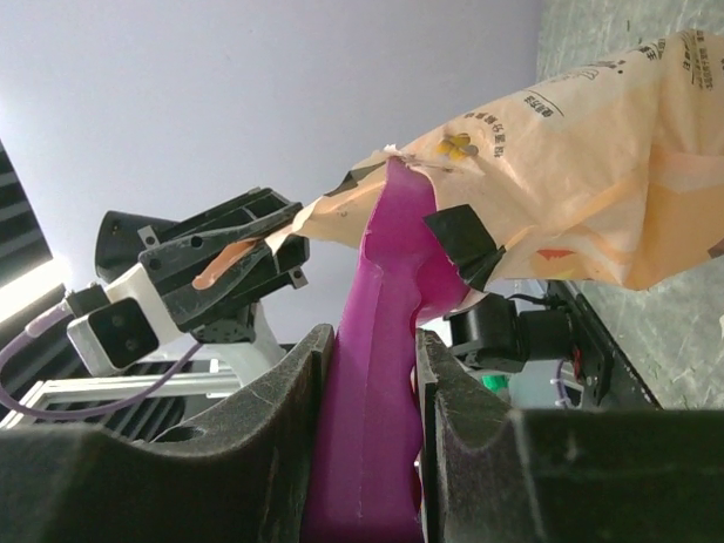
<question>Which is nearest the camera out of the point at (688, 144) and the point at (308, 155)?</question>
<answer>The point at (688, 144).</answer>
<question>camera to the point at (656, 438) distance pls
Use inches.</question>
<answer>1.2 inches.</answer>
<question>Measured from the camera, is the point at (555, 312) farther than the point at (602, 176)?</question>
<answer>Yep.</answer>
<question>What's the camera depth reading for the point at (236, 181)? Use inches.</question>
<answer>33.9 inches.</answer>
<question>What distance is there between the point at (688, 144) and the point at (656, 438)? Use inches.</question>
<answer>8.8 inches.</answer>
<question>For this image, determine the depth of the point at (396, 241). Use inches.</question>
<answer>6.8 inches.</answer>
